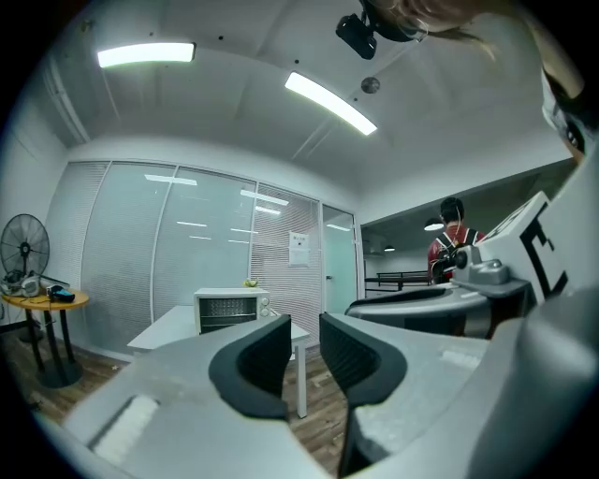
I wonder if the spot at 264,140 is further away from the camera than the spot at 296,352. Yes
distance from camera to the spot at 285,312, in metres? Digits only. 1.73
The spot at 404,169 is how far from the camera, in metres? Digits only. 1.93
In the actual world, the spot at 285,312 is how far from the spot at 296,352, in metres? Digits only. 1.04
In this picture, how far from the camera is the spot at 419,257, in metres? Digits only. 3.93
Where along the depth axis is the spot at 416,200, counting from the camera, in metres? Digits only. 1.79
